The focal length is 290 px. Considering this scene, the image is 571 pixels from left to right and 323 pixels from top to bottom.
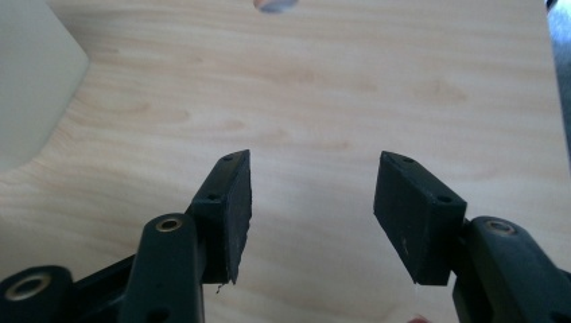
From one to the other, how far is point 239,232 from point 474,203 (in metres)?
0.166

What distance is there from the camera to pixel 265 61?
26.8 centimetres

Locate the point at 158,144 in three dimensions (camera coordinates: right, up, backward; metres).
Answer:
(-0.103, 0.013, -0.238)

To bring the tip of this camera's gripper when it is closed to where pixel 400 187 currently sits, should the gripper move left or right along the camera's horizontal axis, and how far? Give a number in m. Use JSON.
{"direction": "right", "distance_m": 0.025}

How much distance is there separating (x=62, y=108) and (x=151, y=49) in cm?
9.9

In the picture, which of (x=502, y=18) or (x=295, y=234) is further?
(x=502, y=18)

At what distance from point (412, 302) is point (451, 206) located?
0.120m

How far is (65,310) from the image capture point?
0.051 m

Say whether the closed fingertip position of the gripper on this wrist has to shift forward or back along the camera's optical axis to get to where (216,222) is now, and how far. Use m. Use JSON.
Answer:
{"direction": "back", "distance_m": 0.039}

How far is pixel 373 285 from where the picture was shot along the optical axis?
0.170 meters

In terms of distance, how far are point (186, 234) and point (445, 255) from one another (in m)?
0.064

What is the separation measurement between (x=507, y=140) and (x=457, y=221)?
0.574 ft

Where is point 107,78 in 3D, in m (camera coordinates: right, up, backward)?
(-0.173, 0.081, -0.284)

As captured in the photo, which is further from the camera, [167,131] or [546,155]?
[167,131]

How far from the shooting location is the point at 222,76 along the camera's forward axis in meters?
0.266

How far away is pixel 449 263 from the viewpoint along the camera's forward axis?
0.075 meters

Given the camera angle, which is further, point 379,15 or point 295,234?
point 379,15

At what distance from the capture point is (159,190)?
218 millimetres

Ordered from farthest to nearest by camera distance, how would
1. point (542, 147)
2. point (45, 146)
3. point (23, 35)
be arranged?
1. point (45, 146)
2. point (23, 35)
3. point (542, 147)

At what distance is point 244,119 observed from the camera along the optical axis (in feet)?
0.785

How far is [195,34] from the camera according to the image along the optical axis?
0.982 ft

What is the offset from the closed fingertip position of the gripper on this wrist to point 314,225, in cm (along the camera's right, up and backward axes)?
(1.0, -3.5, -7.9)

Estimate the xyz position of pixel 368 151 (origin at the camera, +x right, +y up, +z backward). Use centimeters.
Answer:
(6.0, 0.7, -21.2)

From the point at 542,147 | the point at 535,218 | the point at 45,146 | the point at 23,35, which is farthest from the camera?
the point at 45,146

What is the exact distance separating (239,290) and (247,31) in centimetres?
23.7

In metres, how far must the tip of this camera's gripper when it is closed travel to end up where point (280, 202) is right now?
0.092

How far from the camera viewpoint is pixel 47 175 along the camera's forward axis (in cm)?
23.6
